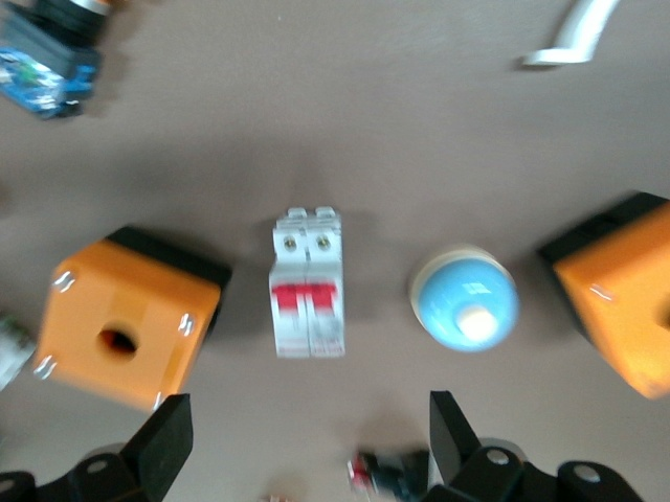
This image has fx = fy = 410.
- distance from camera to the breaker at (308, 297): 7.8 inches
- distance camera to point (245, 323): 11.1 inches
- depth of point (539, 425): 12.3 inches
